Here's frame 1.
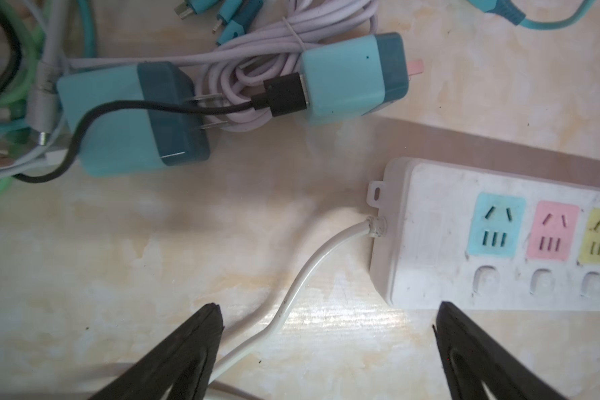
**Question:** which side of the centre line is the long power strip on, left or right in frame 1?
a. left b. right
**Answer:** b

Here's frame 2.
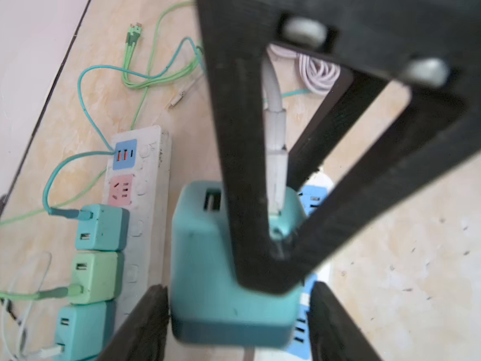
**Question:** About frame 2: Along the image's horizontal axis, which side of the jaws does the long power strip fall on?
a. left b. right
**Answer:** a

